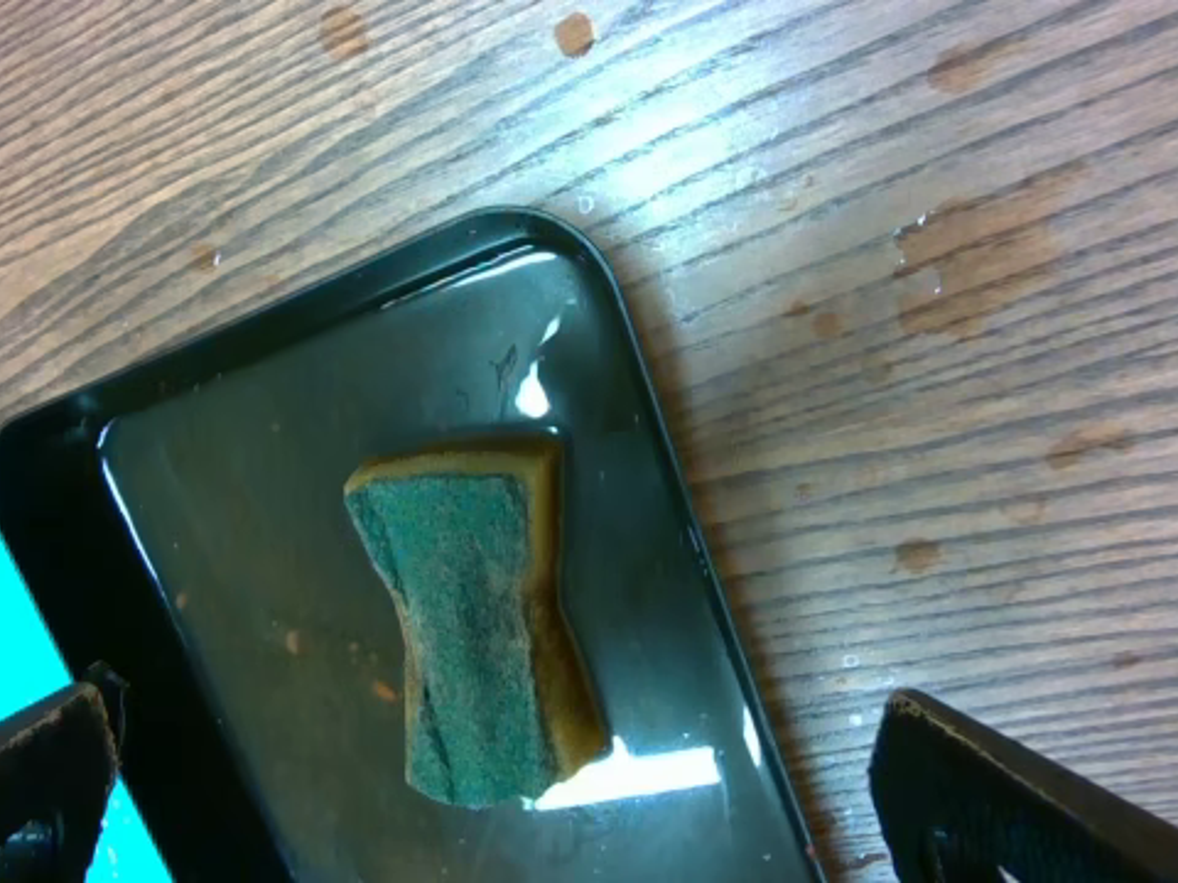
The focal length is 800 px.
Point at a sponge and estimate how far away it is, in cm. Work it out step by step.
Pixel: (455, 506)
Endpoints: (447, 450), (510, 795)
Size in the image = √((510 - 447)² + (795 - 450)²) = 351 px
Real size ≈ 9.5 cm
Depth = focal length × real size / size in the image = 800 × 9.5 / 351 = 21.7 cm
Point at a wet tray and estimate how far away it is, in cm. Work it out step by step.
Pixel: (165, 479)
Endpoints: (128, 724), (694, 529)
Size in the image = √((694 - 128)² + (724 - 529)²) = 599 px
Real size ≈ 18.0 cm
Depth = focal length × real size / size in the image = 800 × 18.0 / 599 = 24.0 cm
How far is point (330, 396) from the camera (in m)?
0.23
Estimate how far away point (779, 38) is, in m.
0.18
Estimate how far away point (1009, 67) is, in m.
0.17
